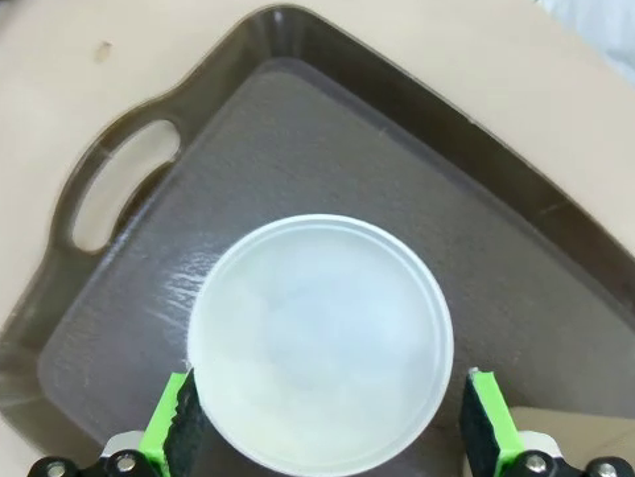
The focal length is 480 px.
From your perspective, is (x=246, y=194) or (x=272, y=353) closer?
(x=272, y=353)

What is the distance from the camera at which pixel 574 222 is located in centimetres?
26.0

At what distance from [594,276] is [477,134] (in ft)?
0.40

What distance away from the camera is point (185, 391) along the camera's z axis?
124 mm

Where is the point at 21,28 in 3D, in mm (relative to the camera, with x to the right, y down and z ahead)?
(-205, -146, 265)

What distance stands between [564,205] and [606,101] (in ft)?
0.39

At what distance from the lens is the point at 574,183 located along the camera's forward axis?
28.8 centimetres

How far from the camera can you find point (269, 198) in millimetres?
261

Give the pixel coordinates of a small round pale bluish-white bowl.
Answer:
(318, 342)

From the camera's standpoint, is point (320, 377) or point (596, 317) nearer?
point (320, 377)

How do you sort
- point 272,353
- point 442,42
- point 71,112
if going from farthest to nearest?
point 442,42 > point 71,112 > point 272,353

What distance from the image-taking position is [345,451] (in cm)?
19.7

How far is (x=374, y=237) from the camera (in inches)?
8.40

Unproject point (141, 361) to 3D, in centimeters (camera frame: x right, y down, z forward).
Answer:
(-9.4, 6.5, 23.9)

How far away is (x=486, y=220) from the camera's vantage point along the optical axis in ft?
0.89

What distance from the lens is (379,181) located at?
26.8 centimetres

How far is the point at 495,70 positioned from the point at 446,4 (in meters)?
0.06

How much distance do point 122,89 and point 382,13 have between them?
6.82 inches
